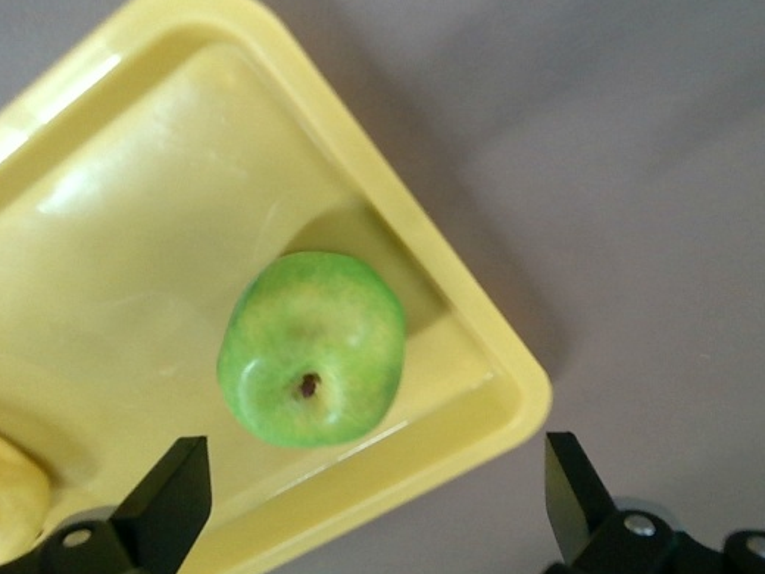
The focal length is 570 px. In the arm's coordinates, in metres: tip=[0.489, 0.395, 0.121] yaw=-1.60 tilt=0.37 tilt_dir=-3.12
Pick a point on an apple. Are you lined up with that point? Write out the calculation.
Apple: at (312, 349)
Going straight down, the gripper lands at: (382, 302)
Error right in the image ~ -0.026 m
Error up in the image ~ -0.008 m
Image right, in the arm's axes = (cos(yaw), sin(yaw)) = (cos(-1.60), sin(-1.60)) = (-0.029, -1.000)
Image up, in the arm's axes = (-sin(yaw), cos(yaw)) = (1.000, -0.029)
Move = error right * image right + error up * image up = -0.026 * (-0.029, -1.000) + (-0.008) * (1.000, -0.029) = (-0.007, 0.026) m
New position = tip + move = (0.489, 0.395) + (-0.007, 0.026) = (0.482, 0.421) m
Distance to move = sqrt((-0.007)**2 + 0.026**2) = 0.027 m
Lined up (within 0.02 m)? 0.027 >= 0.02, so no
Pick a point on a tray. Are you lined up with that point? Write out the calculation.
Tray: at (118, 221)
Going straight down, the gripper lands at: (382, 302)
Error right in the image ~ -0.119 m
Error up in the image ~ 0.018 m
Image right, in the arm's axes = (cos(yaw), sin(yaw)) = (cos(-1.60), sin(-1.60)) = (-0.029, -1.000)
Image up, in the arm's axes = (-sin(yaw), cos(yaw)) = (1.000, -0.029)
Move = error right * image right + error up * image up = -0.119 * (-0.029, -1.000) + 0.018 * (1.000, -0.029) = (0.021, 0.118) m
New position = tip + move = (0.489, 0.395) + (0.021, 0.118) = (0.510, 0.513) m
Distance to move = sqrt(0.021**2 + 0.118**2) = 0.120 m
Lined up (within 0.02 m)? 0.120 >= 0.02, so no
